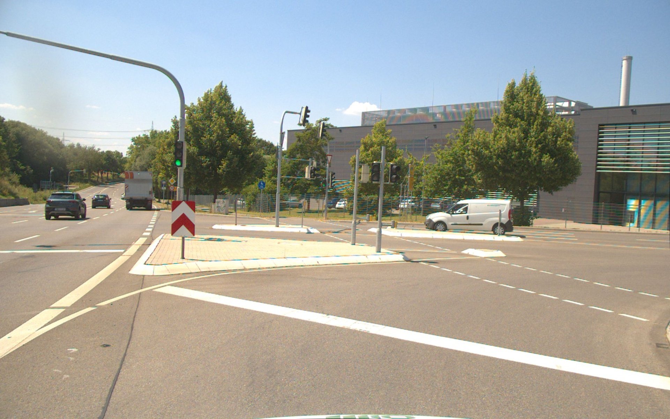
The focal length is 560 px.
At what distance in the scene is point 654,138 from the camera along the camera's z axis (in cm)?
5789

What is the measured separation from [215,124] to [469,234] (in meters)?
29.7

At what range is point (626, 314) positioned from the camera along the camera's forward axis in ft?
30.5

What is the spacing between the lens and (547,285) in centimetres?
1282

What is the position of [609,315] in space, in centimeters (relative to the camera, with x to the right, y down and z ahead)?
(436, 169, 913)

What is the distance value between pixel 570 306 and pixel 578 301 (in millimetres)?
909

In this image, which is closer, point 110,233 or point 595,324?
point 595,324

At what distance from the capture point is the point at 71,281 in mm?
9936

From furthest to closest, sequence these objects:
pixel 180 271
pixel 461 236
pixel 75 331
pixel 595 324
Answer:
pixel 461 236 → pixel 180 271 → pixel 595 324 → pixel 75 331

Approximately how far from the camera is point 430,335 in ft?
22.5

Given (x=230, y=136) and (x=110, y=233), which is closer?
(x=110, y=233)

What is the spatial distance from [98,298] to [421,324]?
15.7ft

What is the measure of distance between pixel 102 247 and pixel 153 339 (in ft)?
37.3

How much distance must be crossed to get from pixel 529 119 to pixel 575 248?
15454mm

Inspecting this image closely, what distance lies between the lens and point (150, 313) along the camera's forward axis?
24.4ft

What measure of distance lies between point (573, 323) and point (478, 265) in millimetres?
8507

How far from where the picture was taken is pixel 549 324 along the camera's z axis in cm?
794

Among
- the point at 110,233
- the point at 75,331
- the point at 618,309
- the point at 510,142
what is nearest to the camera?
the point at 75,331

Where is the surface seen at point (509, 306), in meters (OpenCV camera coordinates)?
(2.82, 1.59, 9.40)

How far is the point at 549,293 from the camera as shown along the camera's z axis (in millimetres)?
11405

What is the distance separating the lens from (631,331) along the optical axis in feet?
25.3

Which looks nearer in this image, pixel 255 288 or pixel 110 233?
pixel 255 288

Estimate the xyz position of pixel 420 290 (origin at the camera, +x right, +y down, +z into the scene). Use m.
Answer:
(1.53, 1.54, 10.80)
